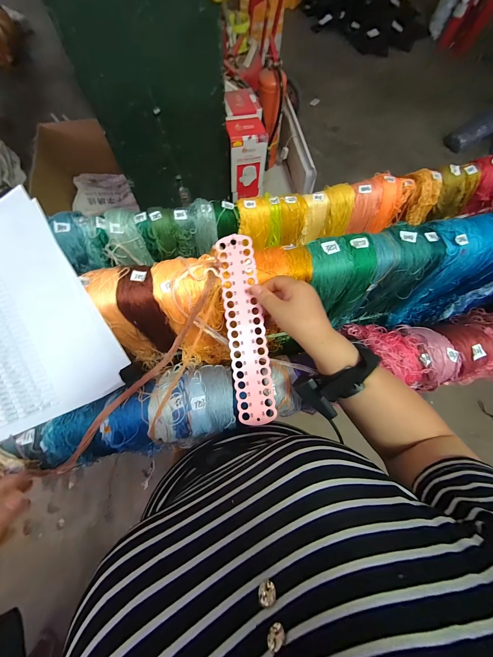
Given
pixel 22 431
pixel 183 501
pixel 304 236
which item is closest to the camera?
pixel 183 501

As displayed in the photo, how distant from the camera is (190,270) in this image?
372 millimetres

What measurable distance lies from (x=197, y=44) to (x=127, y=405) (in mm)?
920

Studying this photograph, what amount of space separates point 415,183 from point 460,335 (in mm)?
385

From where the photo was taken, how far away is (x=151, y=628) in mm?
166

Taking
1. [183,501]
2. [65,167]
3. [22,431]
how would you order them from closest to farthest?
[183,501], [22,431], [65,167]

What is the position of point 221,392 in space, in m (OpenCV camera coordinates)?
(-0.039, 0.100, 0.377)

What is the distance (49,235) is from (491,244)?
72.9 cm

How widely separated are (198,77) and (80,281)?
2.509 ft

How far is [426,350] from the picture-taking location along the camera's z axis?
41.6 cm

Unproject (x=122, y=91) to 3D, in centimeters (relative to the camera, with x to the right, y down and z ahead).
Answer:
(-36.0, -68.5, 70.5)

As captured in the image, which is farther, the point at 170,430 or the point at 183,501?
the point at 170,430

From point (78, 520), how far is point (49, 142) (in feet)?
6.46

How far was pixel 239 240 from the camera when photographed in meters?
0.39

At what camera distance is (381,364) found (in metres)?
0.41

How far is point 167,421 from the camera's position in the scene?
37.5cm

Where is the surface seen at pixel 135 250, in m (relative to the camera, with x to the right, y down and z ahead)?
(-0.243, -0.171, 0.534)

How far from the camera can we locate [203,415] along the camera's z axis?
0.38 metres

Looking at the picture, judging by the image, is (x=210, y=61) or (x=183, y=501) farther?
(x=210, y=61)

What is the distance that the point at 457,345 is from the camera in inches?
16.74

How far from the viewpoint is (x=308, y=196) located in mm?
563

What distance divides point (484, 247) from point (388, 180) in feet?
0.82

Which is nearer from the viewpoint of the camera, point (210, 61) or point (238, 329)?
point (238, 329)
